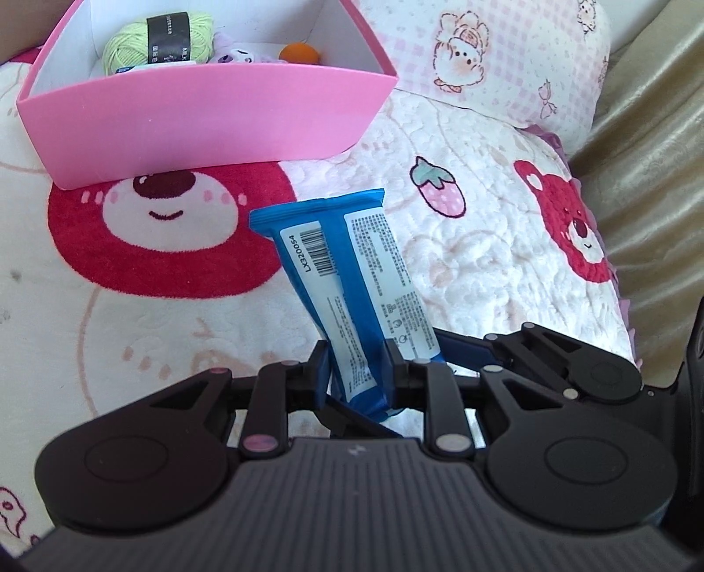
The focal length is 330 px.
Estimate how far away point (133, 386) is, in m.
0.16
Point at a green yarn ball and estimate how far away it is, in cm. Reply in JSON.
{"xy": [126, 50], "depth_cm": 18.8}
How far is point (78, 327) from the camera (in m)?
0.16
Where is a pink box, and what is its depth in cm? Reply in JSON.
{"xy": [93, 128], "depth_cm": 15.2}
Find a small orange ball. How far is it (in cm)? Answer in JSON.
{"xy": [297, 52], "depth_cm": 30.2}
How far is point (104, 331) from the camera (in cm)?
16.8
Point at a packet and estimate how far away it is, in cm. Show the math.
Pixel: (343, 263)
Edge pixels: (313, 199), (390, 415)
Size in the image = √((390 - 313)² + (415 - 199)²) = 229 px
Physical size ≈ 11.7 cm
Distance = focal length · physical size / size in the image = 330 · 11.7 / 229 = 16.9 cm
